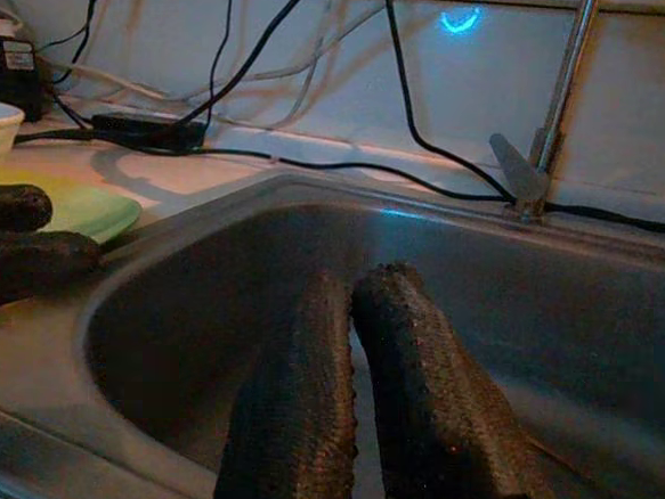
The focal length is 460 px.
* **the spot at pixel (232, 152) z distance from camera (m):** 0.559
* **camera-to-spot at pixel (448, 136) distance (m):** 0.502
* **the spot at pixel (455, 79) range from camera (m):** 0.477
